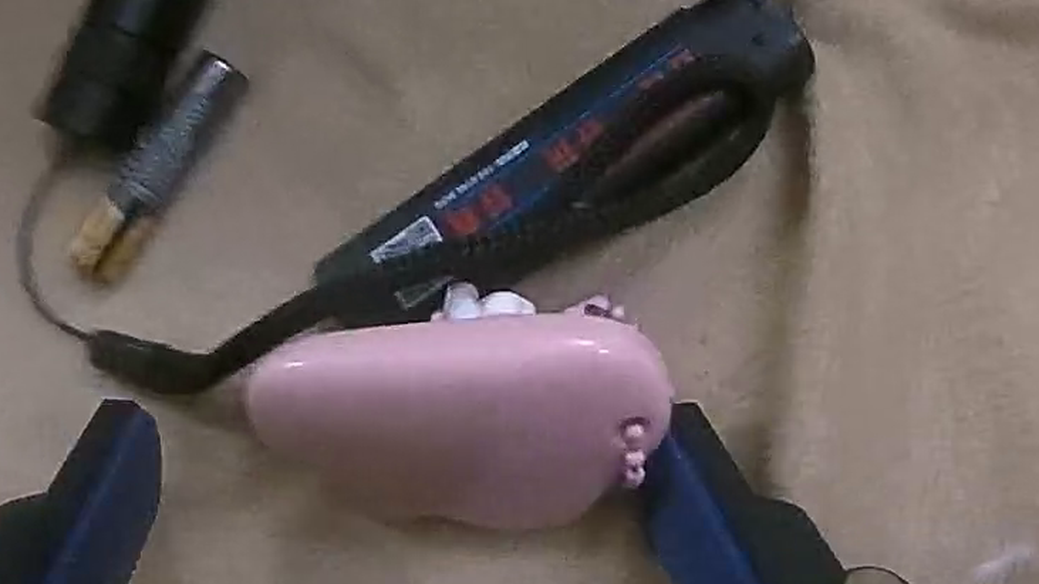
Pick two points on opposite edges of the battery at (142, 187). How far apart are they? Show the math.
Real span ~ 4.5 cm
Opposite edges: (82, 275), (229, 63)
Apparent span = sqrt((229 - 82)**2 + (275 - 63)**2) = 258 px
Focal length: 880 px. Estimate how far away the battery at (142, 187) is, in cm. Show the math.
Distance = focal length * real span / apparent span = 880 * 4.5 / 258 = 15.3 cm
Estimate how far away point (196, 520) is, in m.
0.135
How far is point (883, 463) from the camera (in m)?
0.109
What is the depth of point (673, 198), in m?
0.121
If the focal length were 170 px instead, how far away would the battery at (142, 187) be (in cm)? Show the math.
Distance = focal length * real span / apparent span = 170 * 4.5 / 258 = 3.0 cm
